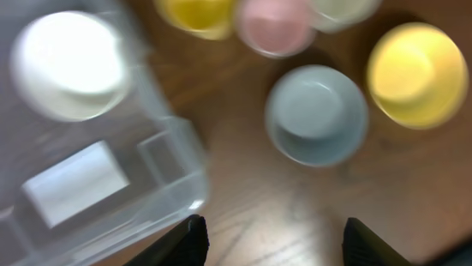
Relative to where the jaws point in the wrist view, the pink cup near (x=275, y=14) is 68 millimeters up.
Only counting the approach direction, the pink cup near (x=275, y=14) is forward of the fingertip plane by 267 millimeters.
To bring the tool in line with the yellow bowl near (x=417, y=70), nudge it right.
Counting only the direction the gripper points, the yellow bowl near (x=417, y=70) is ahead of the jaw tips by 315 millimeters.
Centering the tool tip on the pink cup near (x=275, y=14) calls for a sideways translation of 2 millimeters to the right.
